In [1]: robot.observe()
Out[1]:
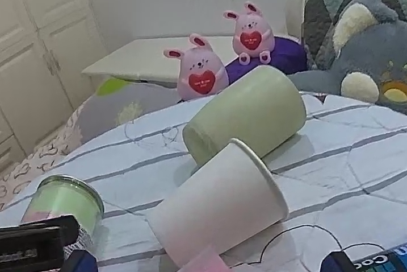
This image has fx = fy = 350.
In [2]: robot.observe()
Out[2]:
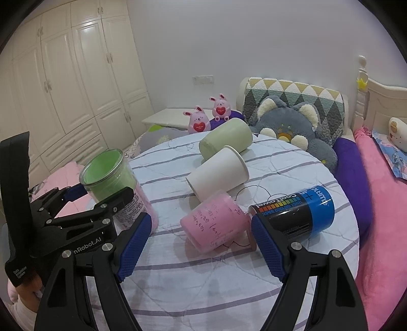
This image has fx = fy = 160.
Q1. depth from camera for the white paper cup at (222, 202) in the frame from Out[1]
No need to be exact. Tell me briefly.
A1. 238 millimeters.

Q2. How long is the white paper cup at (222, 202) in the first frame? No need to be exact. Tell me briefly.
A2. Roughly 90 millimeters at its longest.

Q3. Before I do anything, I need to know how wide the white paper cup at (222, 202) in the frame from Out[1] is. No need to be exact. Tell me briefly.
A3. Around 61 millimeters, I'd say.

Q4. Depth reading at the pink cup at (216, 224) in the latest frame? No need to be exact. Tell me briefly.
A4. Approximately 173 millimeters.

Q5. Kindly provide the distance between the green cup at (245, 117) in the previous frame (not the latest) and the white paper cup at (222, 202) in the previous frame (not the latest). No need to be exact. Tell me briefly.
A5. Close to 106 millimeters.

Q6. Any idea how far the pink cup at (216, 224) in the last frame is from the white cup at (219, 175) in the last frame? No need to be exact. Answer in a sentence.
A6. It's about 88 millimeters.

